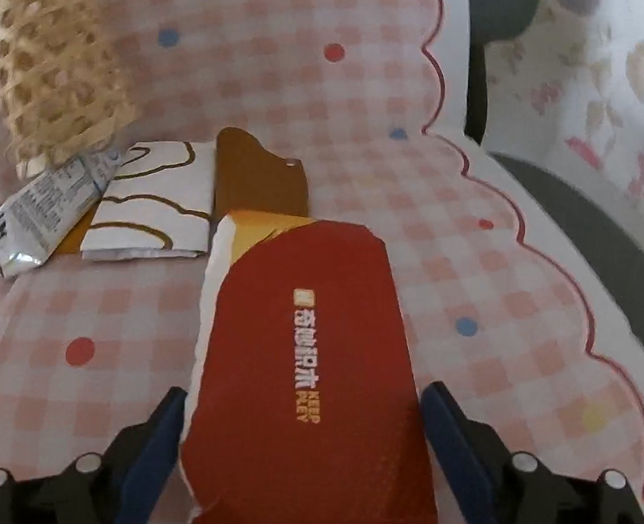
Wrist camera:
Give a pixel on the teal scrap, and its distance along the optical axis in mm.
not in frame

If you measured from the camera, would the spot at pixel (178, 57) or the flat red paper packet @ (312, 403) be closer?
flat red paper packet @ (312, 403)

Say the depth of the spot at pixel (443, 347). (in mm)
127

